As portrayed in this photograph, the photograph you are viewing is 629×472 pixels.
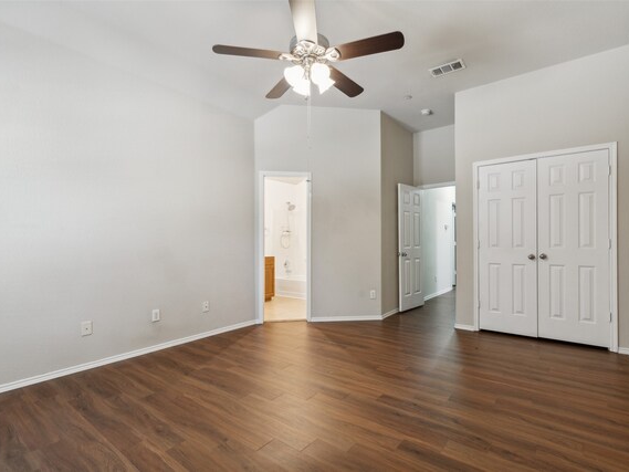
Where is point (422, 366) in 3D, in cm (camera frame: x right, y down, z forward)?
(100, 120, 297)

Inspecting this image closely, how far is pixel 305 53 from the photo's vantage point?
2.36 m

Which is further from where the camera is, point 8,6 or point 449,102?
point 449,102

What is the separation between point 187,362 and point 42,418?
1.14 meters

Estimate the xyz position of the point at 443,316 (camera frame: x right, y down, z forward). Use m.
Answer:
(1.98, 1.23, 4.93)

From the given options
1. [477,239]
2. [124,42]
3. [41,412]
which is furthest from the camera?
[477,239]

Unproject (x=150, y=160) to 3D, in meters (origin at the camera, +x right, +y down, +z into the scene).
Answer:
(-1.76, -0.81, 3.59)

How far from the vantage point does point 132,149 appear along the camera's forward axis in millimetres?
3433

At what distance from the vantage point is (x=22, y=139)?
2.75 meters

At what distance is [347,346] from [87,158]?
125 inches

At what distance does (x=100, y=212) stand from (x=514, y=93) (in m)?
4.69

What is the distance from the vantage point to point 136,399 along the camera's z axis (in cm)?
248

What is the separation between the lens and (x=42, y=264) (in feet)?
9.36

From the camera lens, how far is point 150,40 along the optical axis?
306cm

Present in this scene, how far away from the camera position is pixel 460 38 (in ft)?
10.0

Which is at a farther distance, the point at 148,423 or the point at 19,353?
the point at 19,353

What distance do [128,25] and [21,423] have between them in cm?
313

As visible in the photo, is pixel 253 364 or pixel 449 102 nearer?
pixel 253 364

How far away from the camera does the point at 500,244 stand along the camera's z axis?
3916 millimetres

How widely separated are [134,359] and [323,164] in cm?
333

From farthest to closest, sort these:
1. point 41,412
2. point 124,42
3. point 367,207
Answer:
point 367,207 > point 124,42 > point 41,412

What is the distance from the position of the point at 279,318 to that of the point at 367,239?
179 centimetres

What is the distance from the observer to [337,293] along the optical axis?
4773mm
